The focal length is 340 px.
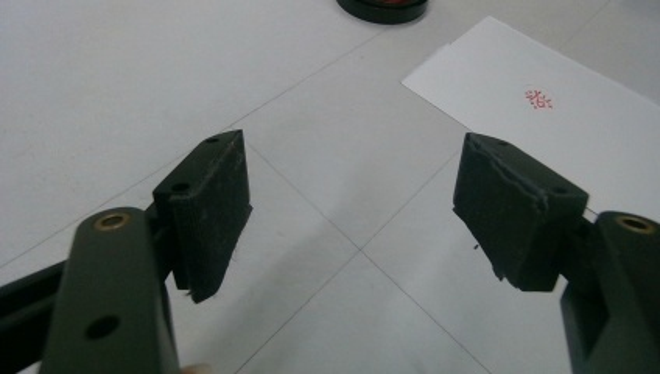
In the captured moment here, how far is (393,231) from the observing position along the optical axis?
5.83 inches

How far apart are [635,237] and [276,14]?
0.22 metres

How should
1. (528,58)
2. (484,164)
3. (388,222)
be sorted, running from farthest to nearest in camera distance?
(528,58)
(388,222)
(484,164)

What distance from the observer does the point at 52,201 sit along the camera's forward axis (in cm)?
14.1

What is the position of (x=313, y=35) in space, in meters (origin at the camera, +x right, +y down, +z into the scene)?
(-0.009, -0.097, 0.215)

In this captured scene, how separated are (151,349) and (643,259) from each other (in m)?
0.08

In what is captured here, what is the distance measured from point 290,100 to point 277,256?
0.09m

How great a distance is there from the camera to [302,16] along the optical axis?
0.737ft

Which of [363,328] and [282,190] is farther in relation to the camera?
[282,190]

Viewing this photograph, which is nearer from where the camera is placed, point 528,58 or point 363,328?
point 363,328

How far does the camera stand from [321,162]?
16.4 centimetres

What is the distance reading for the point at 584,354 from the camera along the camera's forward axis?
60mm

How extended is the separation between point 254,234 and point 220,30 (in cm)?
14.1

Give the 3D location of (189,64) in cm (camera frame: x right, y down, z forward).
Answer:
(-8.0, -7.0, 19.2)

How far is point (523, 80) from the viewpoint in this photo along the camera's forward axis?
0.21 meters

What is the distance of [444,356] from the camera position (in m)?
0.12

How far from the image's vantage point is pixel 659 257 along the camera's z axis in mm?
60

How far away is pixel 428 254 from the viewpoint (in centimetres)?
14.4

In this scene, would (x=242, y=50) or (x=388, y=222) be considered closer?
(x=388, y=222)

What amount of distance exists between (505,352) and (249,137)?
0.14 m

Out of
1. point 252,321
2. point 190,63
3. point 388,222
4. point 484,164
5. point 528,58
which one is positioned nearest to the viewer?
point 484,164

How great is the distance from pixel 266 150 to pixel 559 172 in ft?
0.49

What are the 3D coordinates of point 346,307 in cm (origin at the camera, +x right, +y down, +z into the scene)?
(0.7, 4.7, 12.9)
